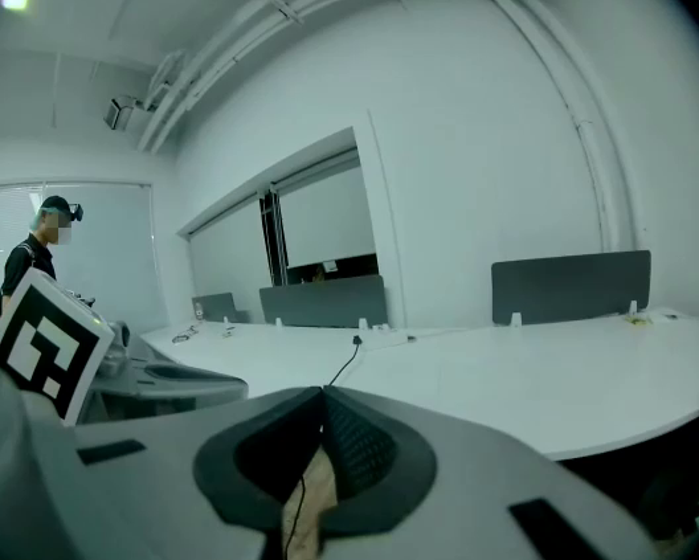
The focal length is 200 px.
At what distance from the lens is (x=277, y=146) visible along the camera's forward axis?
107.8 cm

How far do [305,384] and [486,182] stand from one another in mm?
1016

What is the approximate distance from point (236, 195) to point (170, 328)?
4.546 feet

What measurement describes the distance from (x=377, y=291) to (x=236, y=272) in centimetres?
129.8

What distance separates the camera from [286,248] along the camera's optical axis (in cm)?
137.9

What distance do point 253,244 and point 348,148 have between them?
0.969 metres

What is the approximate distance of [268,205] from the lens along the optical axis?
1.377 metres

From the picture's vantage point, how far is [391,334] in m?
0.759

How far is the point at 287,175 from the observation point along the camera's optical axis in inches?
49.86

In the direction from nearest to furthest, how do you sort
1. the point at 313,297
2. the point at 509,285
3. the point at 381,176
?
the point at 509,285 → the point at 381,176 → the point at 313,297

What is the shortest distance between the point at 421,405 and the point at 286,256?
1.259 meters

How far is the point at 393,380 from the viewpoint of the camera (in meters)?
0.497

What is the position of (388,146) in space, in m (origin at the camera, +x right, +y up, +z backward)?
(0.194, 0.628, -0.853)

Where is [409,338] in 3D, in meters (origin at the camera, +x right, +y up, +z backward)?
(0.236, -0.223, -0.751)

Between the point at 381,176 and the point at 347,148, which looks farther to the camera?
the point at 347,148

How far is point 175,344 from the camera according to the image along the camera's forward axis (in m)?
0.953

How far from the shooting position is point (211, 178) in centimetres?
137.5

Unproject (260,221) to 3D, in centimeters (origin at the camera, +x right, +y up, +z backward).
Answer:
(-66.6, 44.8, -139.3)

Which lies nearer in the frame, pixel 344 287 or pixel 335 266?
pixel 344 287

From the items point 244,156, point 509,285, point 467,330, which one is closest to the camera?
point 509,285

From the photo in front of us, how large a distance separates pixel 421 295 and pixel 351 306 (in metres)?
0.324

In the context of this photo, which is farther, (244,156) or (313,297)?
(244,156)

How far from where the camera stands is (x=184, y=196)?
1.599 metres
